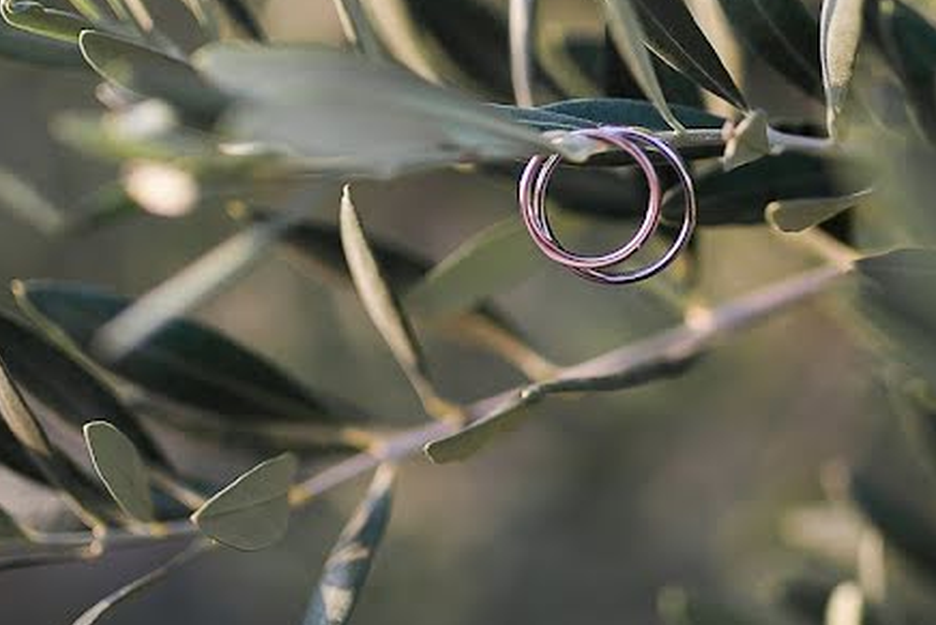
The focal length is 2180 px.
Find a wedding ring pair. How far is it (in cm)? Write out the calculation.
Position in the image: (651, 213)
Edges: (529, 228), (694, 185)
Size in pixels = √((694 − 529)² + (228 − 185)²) = 171 px
Physical size ≈ 2.3 cm
Depth = focal length × physical size / size in pixels = 2180 × 2.3 / 171 = 29.3 cm
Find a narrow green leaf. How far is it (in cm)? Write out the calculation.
Position in the image: (357, 112)
Edges: (194, 61), (542, 151)
Size in pixels = √((542 − 194)² + (151 − 61)²) = 359 px
Physical size ≈ 4.0 cm
Depth = focal length × physical size / size in pixels = 2180 × 4.0 / 359 = 24.3 cm
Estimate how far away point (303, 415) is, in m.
0.35
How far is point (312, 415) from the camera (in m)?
0.35
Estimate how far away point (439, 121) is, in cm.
25.0
